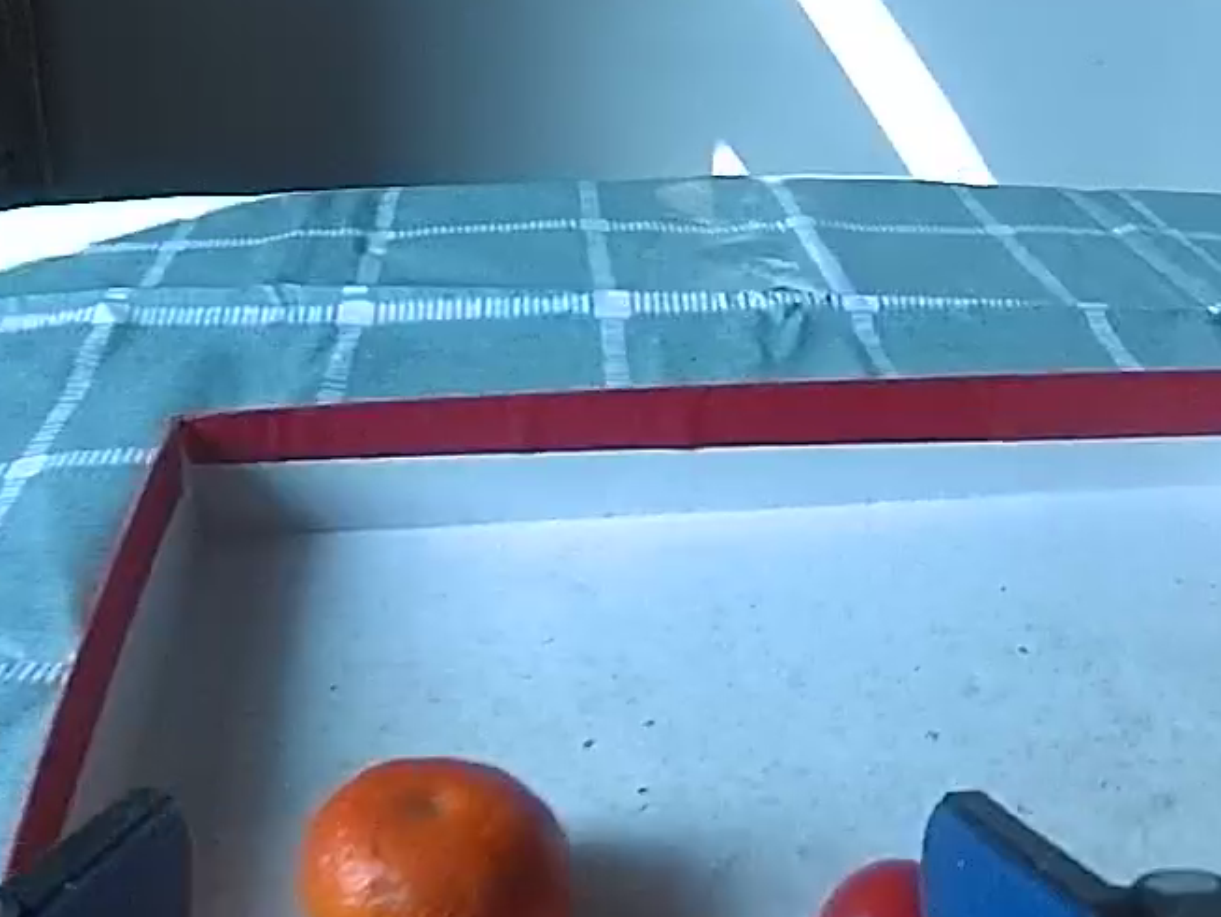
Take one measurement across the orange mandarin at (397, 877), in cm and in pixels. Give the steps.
Real span ≈ 4.5 cm
Edge pixels: (295, 877), (570, 877)
Span in pixels = 570 − 295 = 275 px
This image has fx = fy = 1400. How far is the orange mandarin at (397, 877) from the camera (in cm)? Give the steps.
Depth = focal length × real span ÷ span in pixels = 1400 × 4.5 ÷ 275 = 22.9 cm
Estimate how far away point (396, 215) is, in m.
0.60
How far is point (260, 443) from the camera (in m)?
0.35
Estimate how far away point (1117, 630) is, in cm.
31.5
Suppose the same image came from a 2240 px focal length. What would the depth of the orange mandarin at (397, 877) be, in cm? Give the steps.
Depth = focal length × real span ÷ span in pixels = 2240 × 4.5 ÷ 275 = 36.7 cm
